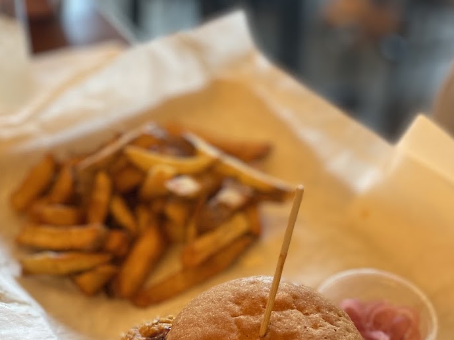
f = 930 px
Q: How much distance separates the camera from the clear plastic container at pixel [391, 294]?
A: It's about 555 millimeters away.
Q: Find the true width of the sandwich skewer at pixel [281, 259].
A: My estimate is 3 millimeters.
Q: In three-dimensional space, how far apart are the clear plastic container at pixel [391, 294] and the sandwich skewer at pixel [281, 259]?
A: I get 164 millimeters.
